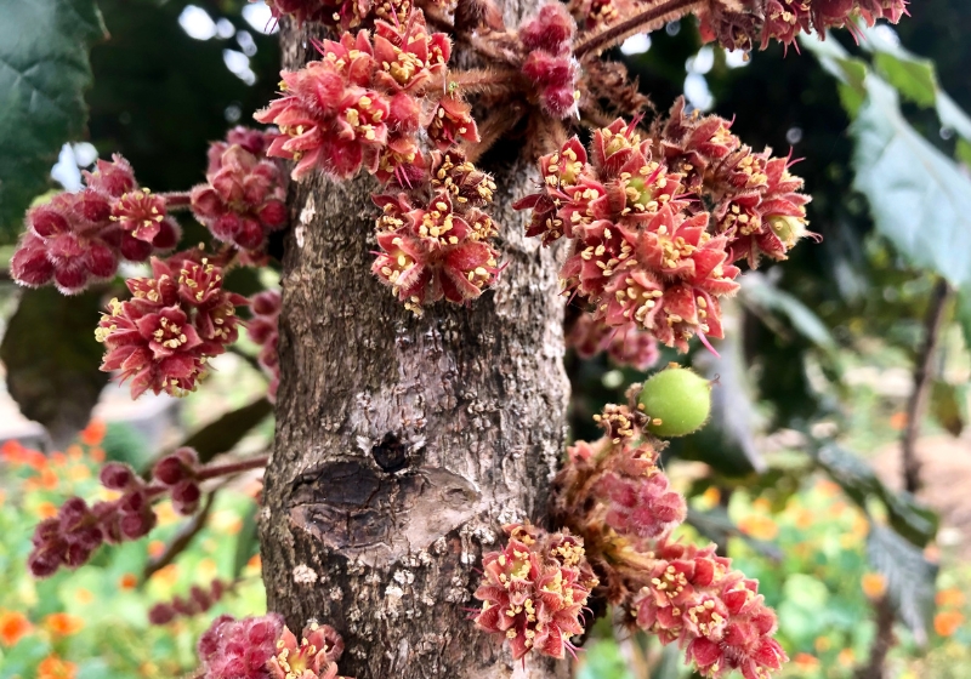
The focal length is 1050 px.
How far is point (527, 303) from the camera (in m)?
0.231
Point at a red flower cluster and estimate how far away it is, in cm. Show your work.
Location: (663, 223)
Edges: (527, 233), (804, 209)
Apparent span = sqrt((804 - 527)^2 + (233 - 209)^2) = 278 px
True span ≈ 5.2 cm
Depth = focal length * true span / apparent span = 1050 * 5.2 / 278 = 19.6 cm
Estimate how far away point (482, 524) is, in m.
0.222
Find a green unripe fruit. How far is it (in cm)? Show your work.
Location: (675, 401)
Edges: (651, 432), (698, 375)
Apparent span = sqrt((698 - 651)^2 + (432 - 375)^2) = 74 px
True span ≈ 1.6 cm
Depth = focal length * true span / apparent span = 1050 * 1.6 / 74 = 22.7 cm
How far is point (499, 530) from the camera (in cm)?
22.4
